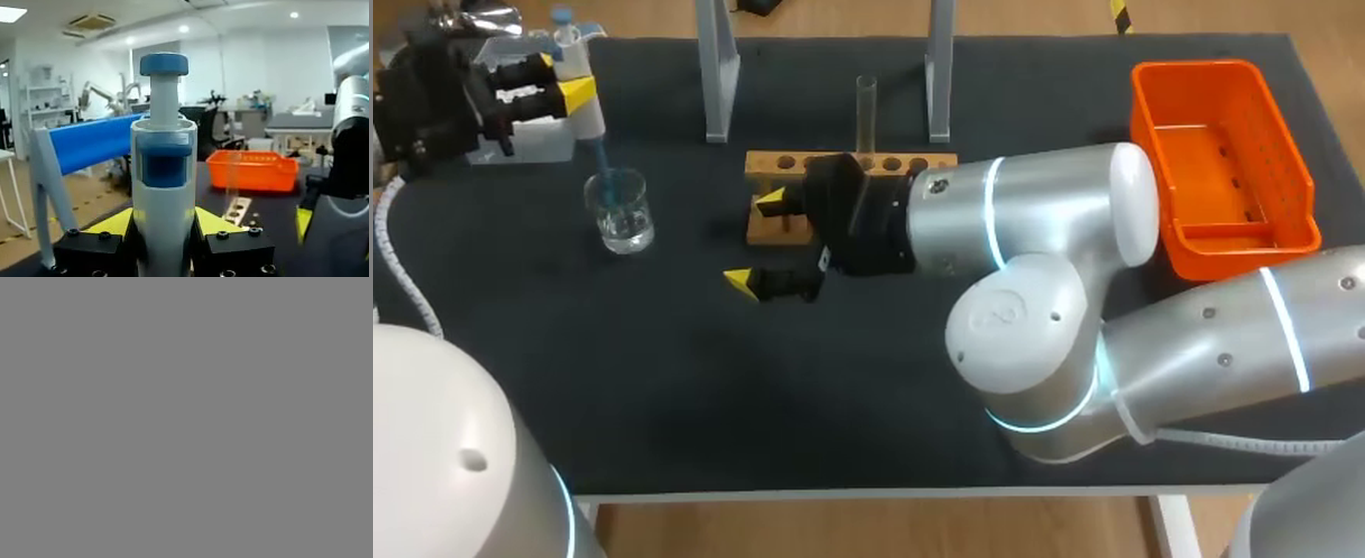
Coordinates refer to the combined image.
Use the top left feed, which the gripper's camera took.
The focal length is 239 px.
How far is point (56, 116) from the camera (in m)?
4.794
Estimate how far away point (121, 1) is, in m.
3.402
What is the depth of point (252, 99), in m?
4.130
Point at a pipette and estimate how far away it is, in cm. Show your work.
Location: (164, 222)
Opposite edges: (132, 201), (194, 201)
Apparent size = 194 - 132 = 62 px
True size ≈ 2.1 cm
Distance = focal length × true size / apparent size = 239 × 2.1 / 62 = 8.1 cm
